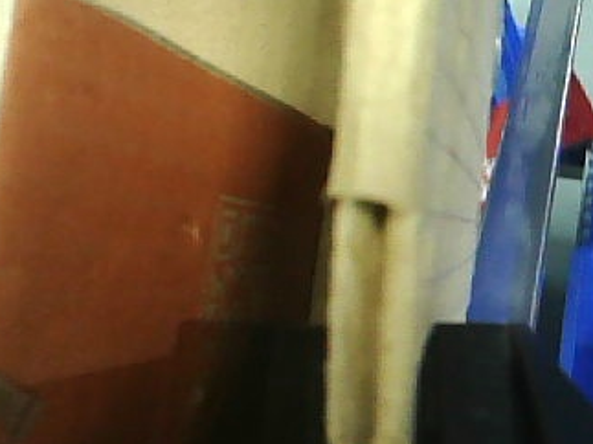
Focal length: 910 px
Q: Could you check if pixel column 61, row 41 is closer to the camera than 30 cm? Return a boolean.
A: true
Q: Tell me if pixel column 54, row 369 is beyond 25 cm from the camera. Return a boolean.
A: false
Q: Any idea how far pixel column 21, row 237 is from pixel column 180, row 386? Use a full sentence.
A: The estimated distance from pixel column 180, row 386 to pixel column 21, row 237 is 4.8 cm.
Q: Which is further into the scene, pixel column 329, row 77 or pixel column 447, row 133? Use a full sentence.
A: Ranking pixel column 329, row 77 and pixel column 447, row 133 by depth, the farther comes out as pixel column 329, row 77.
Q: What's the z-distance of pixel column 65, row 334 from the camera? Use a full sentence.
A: Looking through the camera, pixel column 65, row 334 is about 11.3 cm away.
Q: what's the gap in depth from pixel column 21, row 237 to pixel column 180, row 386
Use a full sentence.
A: Taking pixel column 21, row 237 as the reference, pixel column 180, row 386 is farther away by 4.0 cm.
